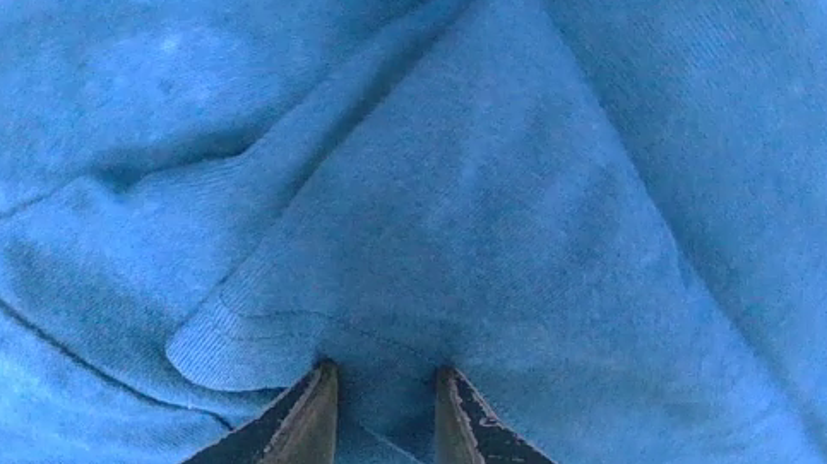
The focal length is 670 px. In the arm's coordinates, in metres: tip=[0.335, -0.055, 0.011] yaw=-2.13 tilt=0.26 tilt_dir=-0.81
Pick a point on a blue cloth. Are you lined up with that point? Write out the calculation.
Blue cloth: pixel (576, 146)
Where the gripper would land: (385, 380)
Gap right in the image ≈ 0.035 m
Gap up in the image ≈ 0.055 m
Image right, in the arm's axes = (cos(yaw), sin(yaw)) = (cos(-2.13), sin(-2.13)) = (-0.531, -0.848)
Image up, in the arm's axes = (-sin(yaw), cos(yaw)) = (0.848, -0.531)
Move = gap right × image right + gap up × image up = 0.035 × (-0.531, -0.848) + 0.055 × (0.848, -0.531) = (0.028, -0.059) m
Goal = tip + move = (0.335, -0.055) + (0.028, -0.059) = (0.363, -0.114) m
Distance to move = √(0.028² + (-0.059)²) = 0.065 m
Lined up (within 0.02 m)? 0.065 ≥ 0.02, so no
